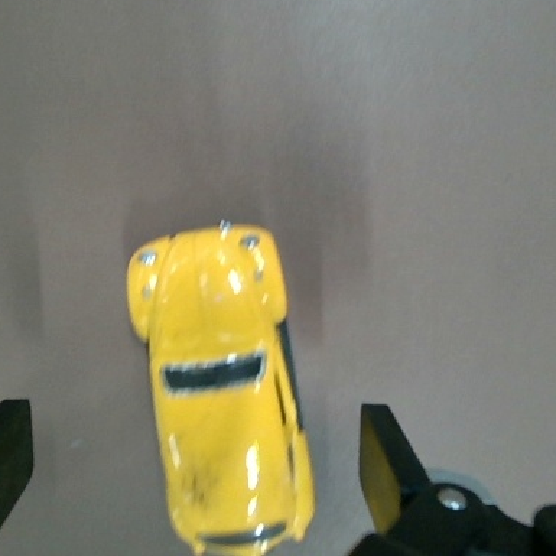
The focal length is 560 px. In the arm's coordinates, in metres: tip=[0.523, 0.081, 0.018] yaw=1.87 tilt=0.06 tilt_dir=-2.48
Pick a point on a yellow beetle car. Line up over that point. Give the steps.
Yellow beetle car: pixel (223, 387)
Where the gripper would land: (200, 415)
Offset right in the image ≈ 0.007 m
Offset up in the image ≈ 0.012 m
Image right, in the arm's axes = (cos(yaw), sin(yaw)) = (cos(1.87), sin(1.87)) = (-0.295, 0.956)
Image up, in the arm's axes = (-sin(yaw), cos(yaw)) = (-0.956, -0.295)
Move = offset right × image right + offset up × image up = 0.007 × (-0.295, 0.956) + 0.012 × (-0.956, -0.295) = (-0.014, 0.003) m
New position = tip + move = (0.523, 0.081) + (-0.014, 0.003) = (0.509, 0.084) m
Length of the move = √((-0.014)² + 0.003²) = 0.014 m
Lined up before moving (within 0.02 m)? 0.014 < 0.02, so yes
